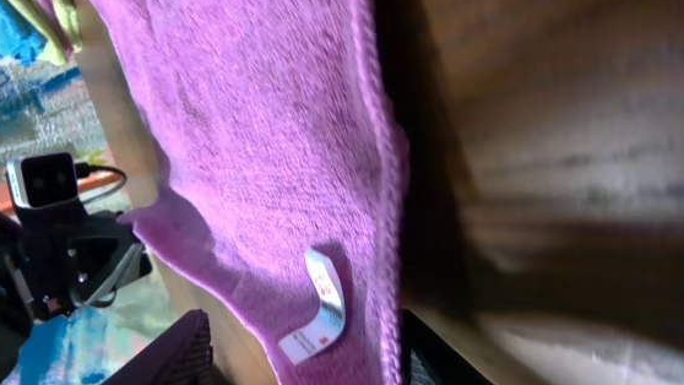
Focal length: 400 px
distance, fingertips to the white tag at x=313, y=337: 3.2 centimetres
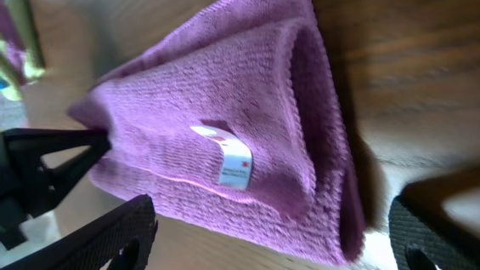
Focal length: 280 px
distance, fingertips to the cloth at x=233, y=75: 5.3 centimetres
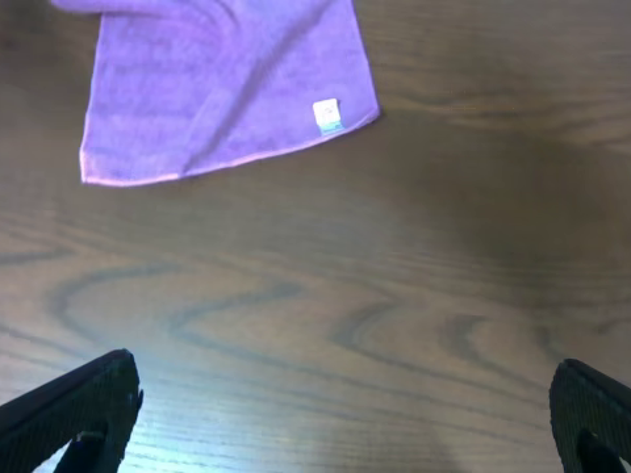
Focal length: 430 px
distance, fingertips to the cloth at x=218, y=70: 38.0 centimetres
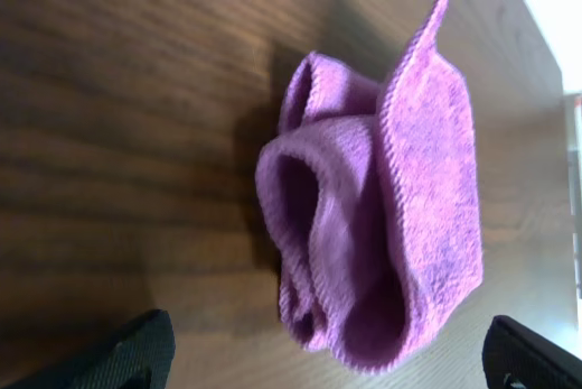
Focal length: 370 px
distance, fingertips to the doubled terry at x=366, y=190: 4.7 centimetres
